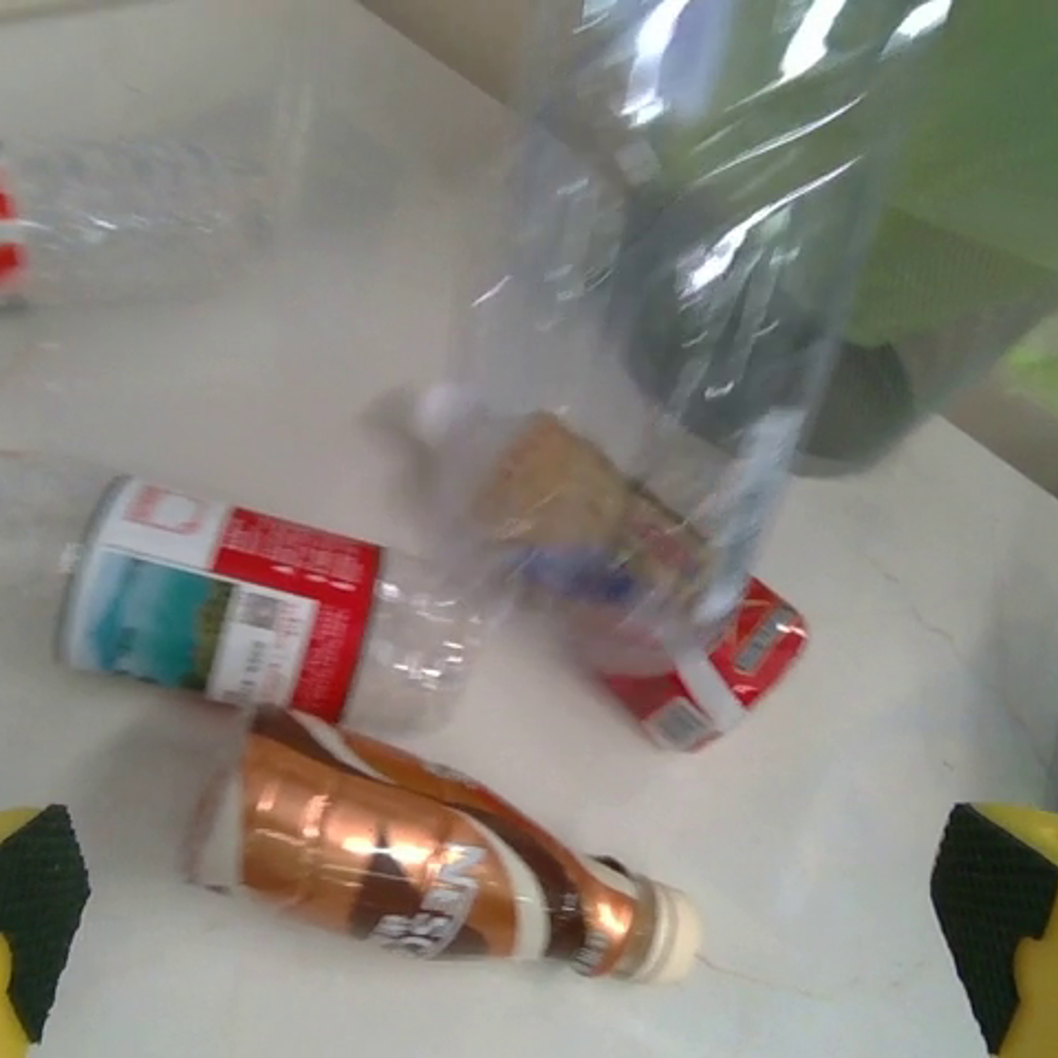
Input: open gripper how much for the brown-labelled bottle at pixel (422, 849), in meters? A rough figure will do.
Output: I'd estimate 0.05 meters.
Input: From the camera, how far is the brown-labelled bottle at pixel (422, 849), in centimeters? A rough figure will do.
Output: Roughly 24 centimeters from the viewpoint.
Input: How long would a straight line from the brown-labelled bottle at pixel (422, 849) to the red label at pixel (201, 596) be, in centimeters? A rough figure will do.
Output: I get 10 centimeters.
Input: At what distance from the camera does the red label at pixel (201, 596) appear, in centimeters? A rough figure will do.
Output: I'd estimate 27 centimeters.
